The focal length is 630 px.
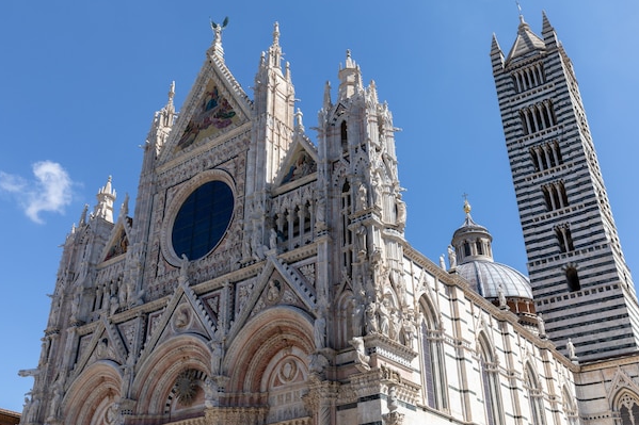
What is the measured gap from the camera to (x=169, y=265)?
23.1 m

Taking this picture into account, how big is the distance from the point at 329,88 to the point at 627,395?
20340 millimetres

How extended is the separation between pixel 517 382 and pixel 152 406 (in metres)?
13.1

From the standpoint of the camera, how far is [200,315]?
65.6 feet

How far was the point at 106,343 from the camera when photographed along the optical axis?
2261 centimetres

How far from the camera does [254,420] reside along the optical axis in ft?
59.3

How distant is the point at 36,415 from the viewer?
22945 millimetres

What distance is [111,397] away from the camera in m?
22.3

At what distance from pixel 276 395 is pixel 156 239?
29.6 feet

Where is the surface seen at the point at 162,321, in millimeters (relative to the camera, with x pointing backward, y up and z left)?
(-20941, -3615, 5211)

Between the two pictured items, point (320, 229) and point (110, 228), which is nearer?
point (320, 229)

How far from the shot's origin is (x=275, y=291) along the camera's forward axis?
18.6 meters

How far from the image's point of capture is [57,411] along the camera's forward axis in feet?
73.1

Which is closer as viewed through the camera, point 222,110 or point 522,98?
point 222,110

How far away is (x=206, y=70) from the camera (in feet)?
88.7

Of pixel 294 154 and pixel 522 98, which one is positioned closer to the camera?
pixel 294 154

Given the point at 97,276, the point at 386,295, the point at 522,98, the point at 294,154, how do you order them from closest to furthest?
the point at 386,295 → the point at 294,154 → the point at 97,276 → the point at 522,98

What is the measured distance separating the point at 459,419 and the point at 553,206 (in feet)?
64.0

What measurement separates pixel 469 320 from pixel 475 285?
66.8ft

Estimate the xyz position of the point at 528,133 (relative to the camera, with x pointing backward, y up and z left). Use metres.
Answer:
(-37.24, 4.67, -12.38)

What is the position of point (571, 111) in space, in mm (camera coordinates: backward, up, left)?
(-36235, 5840, -14505)

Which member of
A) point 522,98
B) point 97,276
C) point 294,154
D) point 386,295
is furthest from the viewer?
point 522,98

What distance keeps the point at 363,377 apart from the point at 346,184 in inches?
234
